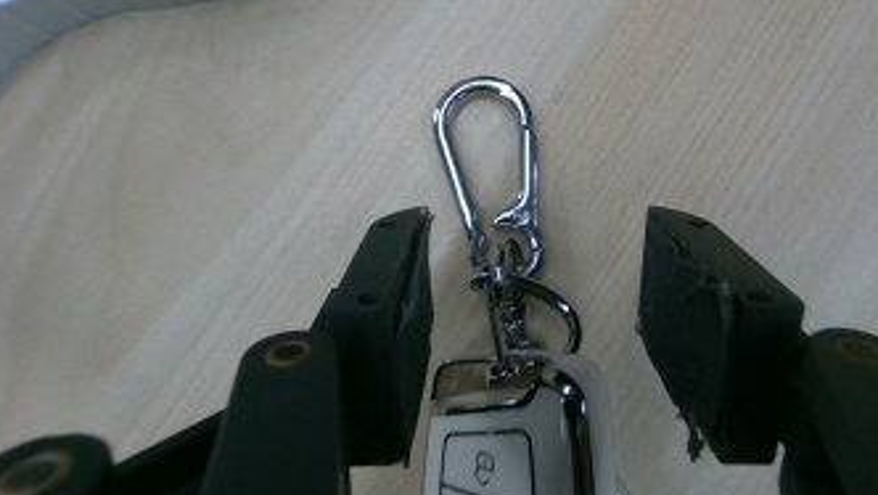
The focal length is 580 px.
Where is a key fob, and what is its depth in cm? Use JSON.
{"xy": [522, 472], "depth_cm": 10.0}
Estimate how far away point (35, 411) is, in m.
0.132
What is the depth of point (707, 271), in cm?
7.7
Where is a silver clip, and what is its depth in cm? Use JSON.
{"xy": [517, 218], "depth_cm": 12.6}
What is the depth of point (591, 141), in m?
0.130
